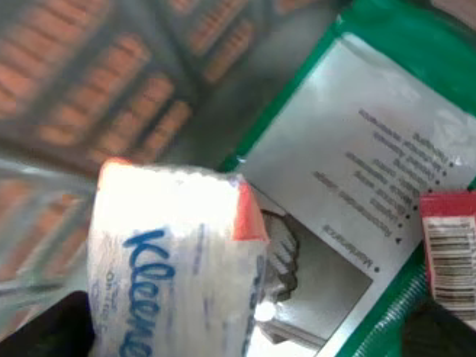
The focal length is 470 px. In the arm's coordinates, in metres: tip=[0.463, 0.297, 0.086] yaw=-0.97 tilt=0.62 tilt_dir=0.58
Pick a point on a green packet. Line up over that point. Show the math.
Green packet: at (398, 122)
Where the gripper would land: (247, 321)
Gap right in the image: about 0.048 m
Gap up in the image: about 0.052 m
Image right, in the arm's axes = (cos(yaw), sin(yaw)) = (cos(-0.97), sin(-0.97)) = (0.565, -0.825)
Image up, in the arm's axes = (-sin(yaw), cos(yaw)) = (0.825, 0.565)
Move = gap right * image right + gap up * image up = 0.048 * (0.565, -0.825) + 0.052 * (0.825, 0.565) = (0.070, -0.010) m
Goal = tip + move = (0.463, 0.297) + (0.070, -0.010) = (0.533, 0.287) m
Distance to move = sqrt(0.070^2 + (-0.010)^2) = 0.071 m
Lined up before moving (within 0.02 m)? 0.071 >= 0.02, so no
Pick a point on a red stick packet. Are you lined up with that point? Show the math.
Red stick packet: at (475, 247)
Where the gripper would land: (247, 321)
Gap right in the image: about 0.066 m
Gap up in the image: about 0.014 m
Image right, in the arm's axes = (cos(yaw), sin(yaw)) = (cos(-0.97), sin(-0.97)) = (0.565, -0.825)
Image up, in the arm's axes = (-sin(yaw), cos(yaw)) = (0.825, 0.565)
Move = gap right * image right + gap up * image up = 0.066 * (0.565, -0.825) + 0.014 * (0.825, 0.565) = (0.049, -0.047) m
Goal = tip + move = (0.463, 0.297) + (0.049, -0.047) = (0.512, 0.250) m
Distance to move = sqrt(0.049^2 + (-0.047)^2) = 0.068 m
Lined up (within 0.02 m)? 0.068 >= 0.02, so no
